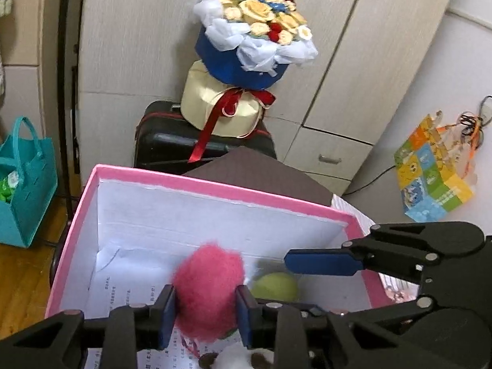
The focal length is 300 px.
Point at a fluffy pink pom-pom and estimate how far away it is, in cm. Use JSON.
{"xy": [208, 288], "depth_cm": 13.9}
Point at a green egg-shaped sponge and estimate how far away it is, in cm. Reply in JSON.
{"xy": [276, 288], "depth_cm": 24.8}
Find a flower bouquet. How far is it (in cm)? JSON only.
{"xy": [252, 38], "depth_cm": 44.7}
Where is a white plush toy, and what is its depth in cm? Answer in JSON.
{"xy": [232, 362], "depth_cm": 17.0}
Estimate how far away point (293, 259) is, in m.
0.202
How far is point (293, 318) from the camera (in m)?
0.092
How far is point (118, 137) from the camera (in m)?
0.874
